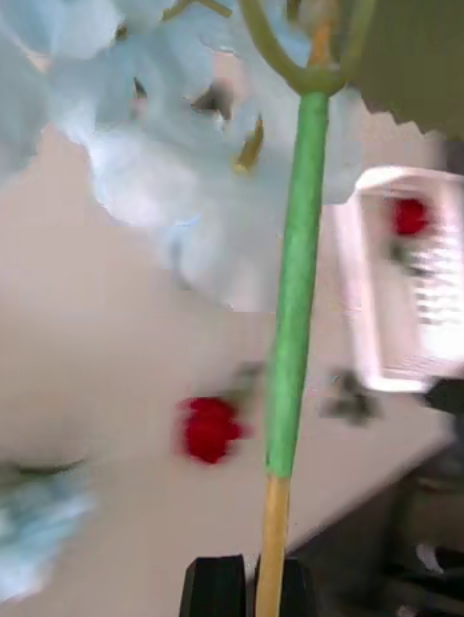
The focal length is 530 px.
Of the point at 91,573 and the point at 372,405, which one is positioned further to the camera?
the point at 372,405

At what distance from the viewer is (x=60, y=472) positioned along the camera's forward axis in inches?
19.65

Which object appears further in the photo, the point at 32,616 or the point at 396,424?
the point at 396,424

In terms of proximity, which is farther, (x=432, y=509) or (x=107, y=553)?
(x=432, y=509)

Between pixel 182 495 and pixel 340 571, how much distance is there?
1.715 m

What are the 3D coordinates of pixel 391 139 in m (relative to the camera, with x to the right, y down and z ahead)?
(0.321, -0.342, 1.042)

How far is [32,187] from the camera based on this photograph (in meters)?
0.533

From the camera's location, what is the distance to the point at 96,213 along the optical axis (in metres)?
0.580

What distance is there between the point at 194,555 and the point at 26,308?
35.9cm

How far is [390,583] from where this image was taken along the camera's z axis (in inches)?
90.23

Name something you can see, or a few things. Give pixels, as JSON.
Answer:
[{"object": "blue flower", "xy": [135, 87]}]

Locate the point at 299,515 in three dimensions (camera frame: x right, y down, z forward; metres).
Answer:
(0.101, 0.308, 0.772)

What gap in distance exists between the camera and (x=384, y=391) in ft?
3.142

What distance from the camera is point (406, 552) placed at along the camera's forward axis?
240.0cm

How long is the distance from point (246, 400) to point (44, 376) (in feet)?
0.932

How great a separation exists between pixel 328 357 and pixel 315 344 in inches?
1.62

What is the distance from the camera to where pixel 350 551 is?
6.895ft

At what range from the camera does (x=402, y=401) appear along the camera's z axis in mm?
996
